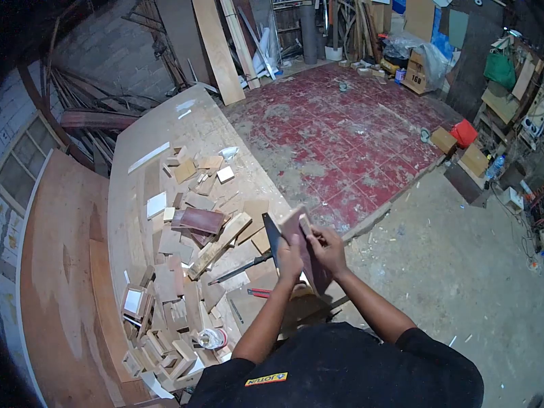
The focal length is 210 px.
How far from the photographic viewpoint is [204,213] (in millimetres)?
941

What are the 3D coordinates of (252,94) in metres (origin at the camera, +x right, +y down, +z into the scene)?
(-0.318, -1.562, 2.700)

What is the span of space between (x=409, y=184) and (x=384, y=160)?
1.067 ft

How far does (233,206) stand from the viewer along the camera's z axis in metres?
1.02

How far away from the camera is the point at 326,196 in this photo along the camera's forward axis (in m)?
1.65

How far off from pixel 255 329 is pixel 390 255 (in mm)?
1398

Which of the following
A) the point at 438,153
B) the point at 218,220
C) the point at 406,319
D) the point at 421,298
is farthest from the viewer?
the point at 438,153

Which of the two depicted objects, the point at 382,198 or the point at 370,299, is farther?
the point at 382,198

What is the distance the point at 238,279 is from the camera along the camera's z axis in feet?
2.74

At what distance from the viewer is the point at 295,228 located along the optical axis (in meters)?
0.53

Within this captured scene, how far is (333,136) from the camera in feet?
6.54

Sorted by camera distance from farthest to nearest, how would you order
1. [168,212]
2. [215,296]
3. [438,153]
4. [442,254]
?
[438,153]
[442,254]
[168,212]
[215,296]

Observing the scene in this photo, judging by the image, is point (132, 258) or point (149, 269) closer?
point (149, 269)

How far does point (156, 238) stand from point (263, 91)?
249.1 cm

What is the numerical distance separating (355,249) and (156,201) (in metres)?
1.45

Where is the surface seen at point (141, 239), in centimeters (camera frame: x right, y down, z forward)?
(-74.8, 19.2, 100.8)

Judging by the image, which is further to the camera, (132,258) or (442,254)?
(442,254)

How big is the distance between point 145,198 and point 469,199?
2761 millimetres

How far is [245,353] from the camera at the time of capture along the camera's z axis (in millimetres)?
381

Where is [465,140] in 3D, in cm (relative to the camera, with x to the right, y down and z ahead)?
(224.6, -79.4, 158.9)

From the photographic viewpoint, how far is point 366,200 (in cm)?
156.0

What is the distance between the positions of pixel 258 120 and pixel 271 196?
5.428ft

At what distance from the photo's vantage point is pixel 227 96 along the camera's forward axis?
2.62 meters
